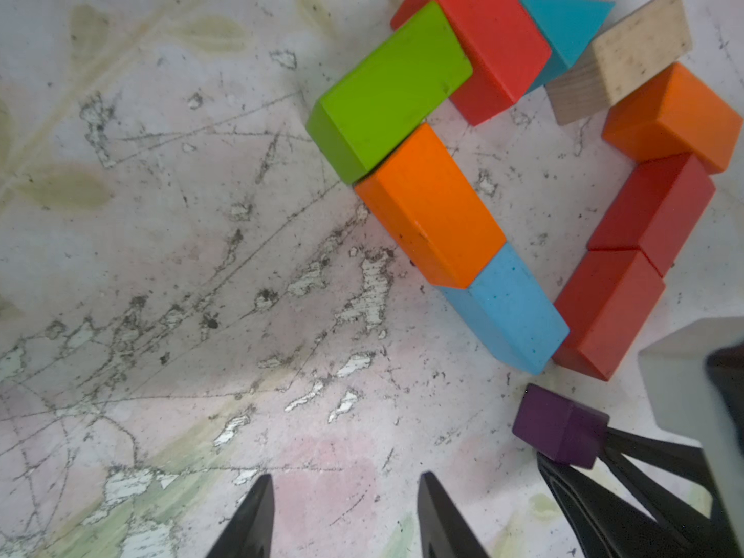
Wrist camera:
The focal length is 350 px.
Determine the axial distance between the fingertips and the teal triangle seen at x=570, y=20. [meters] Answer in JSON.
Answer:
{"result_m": 0.119}
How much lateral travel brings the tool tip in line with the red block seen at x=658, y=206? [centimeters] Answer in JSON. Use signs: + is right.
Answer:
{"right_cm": 16.0}
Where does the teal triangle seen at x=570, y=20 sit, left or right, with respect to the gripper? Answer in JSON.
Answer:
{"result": "right"}
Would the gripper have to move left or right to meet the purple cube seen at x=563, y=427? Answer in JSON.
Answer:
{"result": "right"}
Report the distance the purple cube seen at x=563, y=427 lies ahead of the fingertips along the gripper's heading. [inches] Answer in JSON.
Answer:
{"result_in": 2.6}
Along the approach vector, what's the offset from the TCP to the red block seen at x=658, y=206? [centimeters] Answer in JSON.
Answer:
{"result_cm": 11.6}
